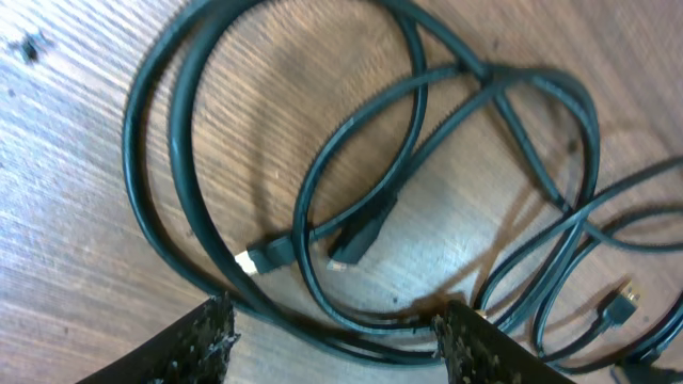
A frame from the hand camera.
Seen from the camera, the spot at pixel (x=115, y=206) lies at a depth of 13 centimetres.
Seen from the camera, the spot at pixel (x=50, y=334) lies at a depth of 14 centimetres.
Seen from the camera, the silver-tipped plug at (x=261, y=257) lies at a depth of 14 centimetres.
Seen from the camera, the spot at pixel (x=435, y=156) lies at a depth of 16 centimetres.
Seen from the camera, the spot at pixel (x=382, y=47) lies at a depth of 14 centimetres.
Seen from the camera, the spot at pixel (x=327, y=228) lies at a depth of 15 centimetres.
The silver-tipped plug at (x=261, y=257) lies at a distance from the spot at pixel (x=327, y=228) of about 3 centimetres.
